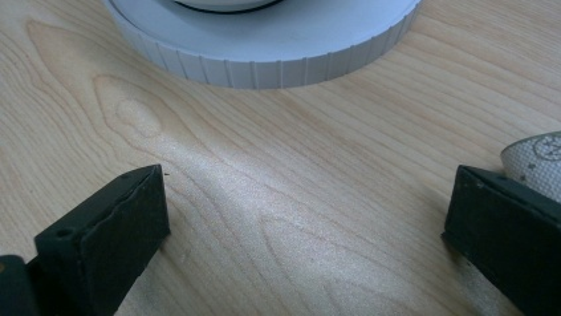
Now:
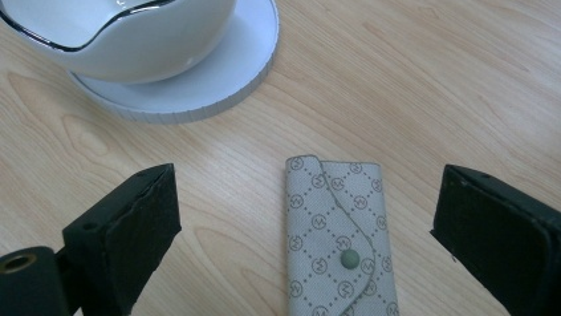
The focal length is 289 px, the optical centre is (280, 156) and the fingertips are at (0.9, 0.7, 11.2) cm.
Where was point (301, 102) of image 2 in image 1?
[482, 59]
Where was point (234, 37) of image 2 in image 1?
out of view
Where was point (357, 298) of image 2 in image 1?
out of view
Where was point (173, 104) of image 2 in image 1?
[271, 51]
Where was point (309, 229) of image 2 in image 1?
out of view
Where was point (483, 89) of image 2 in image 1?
out of view
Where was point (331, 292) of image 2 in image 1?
out of view
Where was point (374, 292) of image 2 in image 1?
out of view
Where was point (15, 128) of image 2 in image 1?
[21, 92]
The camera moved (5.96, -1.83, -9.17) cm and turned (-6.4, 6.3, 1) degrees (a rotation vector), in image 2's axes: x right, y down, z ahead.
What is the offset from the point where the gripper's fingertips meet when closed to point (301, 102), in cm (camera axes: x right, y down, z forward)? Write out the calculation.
In image 1: (482, 59)
Lens distortion: small
Without the rotation = (482, 59) rotated by (6.4, -6.3, -1) degrees = (443, 26)
Parallax in x = 443 - 301 = 142 px
Pixels from centre = 443 - 280 = 163 px
Depth = (focal length * move right - pixels from centre * move ahead) / parallax = (289 * 5.96 - 163 * (-9.17)) / 142 = (1722.44 - (-1494.71)) / 142 = 3217.15 / 142 = 22.7 cm
Right of the camera = (x - centre x) * depth / focal length = (301 - 280) * 22.7 / 289 = 1.6 cm
Down from the camera = (y - centre y) * depth / focal length = (102 - 156) * 22.7 / 289 = -4.2 cm
Offset = (right, down, depth) - fingertips = (1.6, -4.2, 22.7) - (0.9, 0.7, 11.2) = (0.7, -4.9, 11.5) cm
Between the fingers? no
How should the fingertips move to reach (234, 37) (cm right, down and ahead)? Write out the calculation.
In image 1: out of view, so can't triangulate
Depth ~ 22.4 cm
Right of the camera = (x - centre x) * depth / focal length = (234 - 280) * 22.4 / 289 = -3.6 cm
Down from the camera = (y - centre y) * depth / focal length = (37 - 156) * 22.4 / 289 = -9.2 cm
Offset = (right, down, depth) - fingertips = (-3.6, -9.2, 22.4) - (0.9, 0.7, 11.2) = (-4.5, -9.9, 11.2) cm
Between the fingers? no
